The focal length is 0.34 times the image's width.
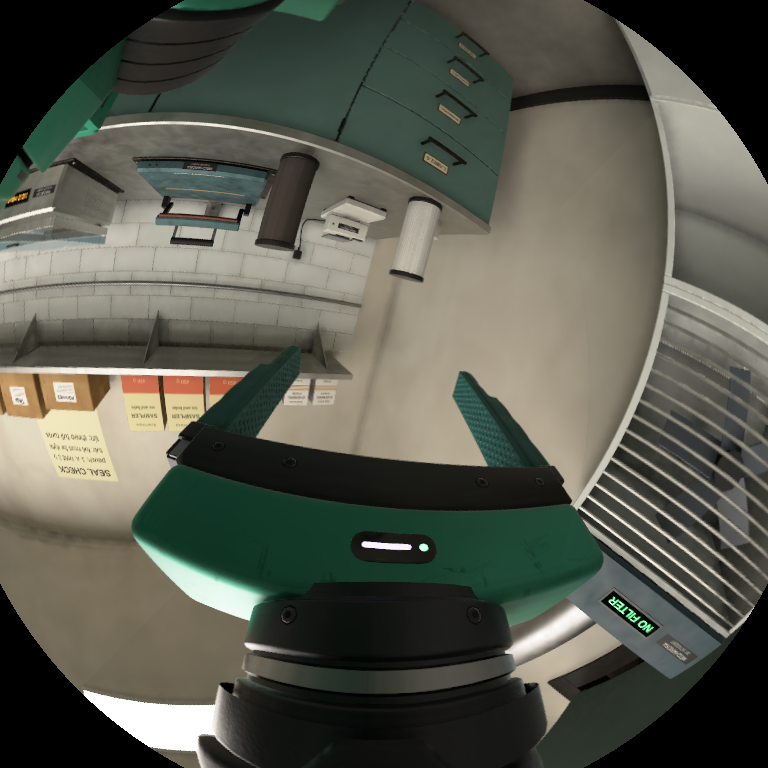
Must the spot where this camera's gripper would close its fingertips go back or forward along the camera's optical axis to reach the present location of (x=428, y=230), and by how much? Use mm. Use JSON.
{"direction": "forward", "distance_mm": 339}

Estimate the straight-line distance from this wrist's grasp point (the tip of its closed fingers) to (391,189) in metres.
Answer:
0.552

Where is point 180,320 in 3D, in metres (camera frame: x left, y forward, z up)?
(0.850, 0.835, 0.265)

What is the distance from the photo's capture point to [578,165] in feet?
1.558

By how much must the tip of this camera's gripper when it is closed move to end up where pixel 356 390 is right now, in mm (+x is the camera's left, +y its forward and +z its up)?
(152, 1266, -46)

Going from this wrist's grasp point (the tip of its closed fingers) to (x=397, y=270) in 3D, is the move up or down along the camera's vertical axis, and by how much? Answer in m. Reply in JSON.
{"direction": "up", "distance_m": 0.261}

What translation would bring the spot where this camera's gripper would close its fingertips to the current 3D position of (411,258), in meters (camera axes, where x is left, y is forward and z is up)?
(-0.069, 0.358, 0.287)

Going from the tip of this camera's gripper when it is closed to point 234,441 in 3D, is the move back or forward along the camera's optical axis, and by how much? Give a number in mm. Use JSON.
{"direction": "back", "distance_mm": 137}

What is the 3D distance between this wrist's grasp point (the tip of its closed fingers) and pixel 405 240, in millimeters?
488

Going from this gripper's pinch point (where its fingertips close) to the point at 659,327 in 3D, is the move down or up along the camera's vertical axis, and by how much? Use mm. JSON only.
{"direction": "up", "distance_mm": 62}

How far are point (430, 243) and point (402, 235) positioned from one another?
71 millimetres

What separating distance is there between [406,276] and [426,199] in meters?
0.206

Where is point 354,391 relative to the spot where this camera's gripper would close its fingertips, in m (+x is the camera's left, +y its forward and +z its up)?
(0.163, 1.261, -0.052)

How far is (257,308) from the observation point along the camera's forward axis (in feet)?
3.306

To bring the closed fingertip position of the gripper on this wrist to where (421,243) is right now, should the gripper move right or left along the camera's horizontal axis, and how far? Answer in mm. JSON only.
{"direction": "right", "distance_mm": 93}

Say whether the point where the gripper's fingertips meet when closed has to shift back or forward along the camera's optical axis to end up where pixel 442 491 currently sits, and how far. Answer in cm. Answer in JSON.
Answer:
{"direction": "back", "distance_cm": 13.9}

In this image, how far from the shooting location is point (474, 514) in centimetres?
6.1

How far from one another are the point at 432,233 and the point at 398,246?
0.091 meters

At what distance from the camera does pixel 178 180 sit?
369mm

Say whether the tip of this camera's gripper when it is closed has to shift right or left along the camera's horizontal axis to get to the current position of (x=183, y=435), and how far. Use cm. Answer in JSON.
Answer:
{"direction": "left", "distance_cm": 7.4}
